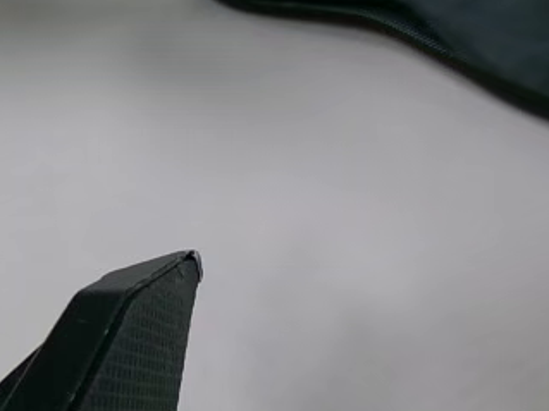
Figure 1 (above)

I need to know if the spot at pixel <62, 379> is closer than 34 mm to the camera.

Nope

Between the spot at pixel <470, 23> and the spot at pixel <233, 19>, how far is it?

88 mm

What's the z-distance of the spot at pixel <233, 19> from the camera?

258 mm

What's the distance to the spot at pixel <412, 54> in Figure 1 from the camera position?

232 mm

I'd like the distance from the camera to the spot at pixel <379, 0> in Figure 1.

244 mm

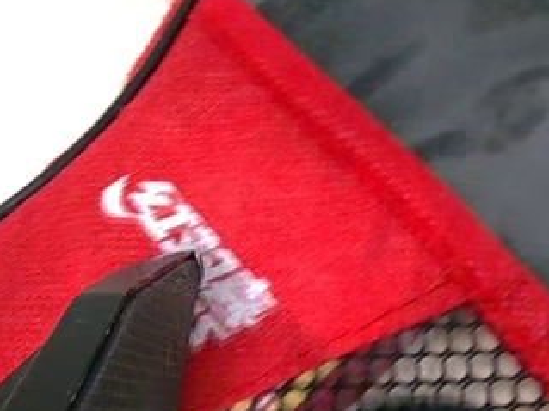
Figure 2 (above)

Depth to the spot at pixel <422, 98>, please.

114 mm

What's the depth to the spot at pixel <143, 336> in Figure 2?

81 mm

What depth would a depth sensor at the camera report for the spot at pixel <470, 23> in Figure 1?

230 mm

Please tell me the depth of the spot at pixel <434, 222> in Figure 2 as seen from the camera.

102 mm

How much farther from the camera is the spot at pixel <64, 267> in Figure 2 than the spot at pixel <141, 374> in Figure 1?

41 mm

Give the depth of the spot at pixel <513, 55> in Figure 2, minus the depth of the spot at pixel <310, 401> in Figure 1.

-45 mm

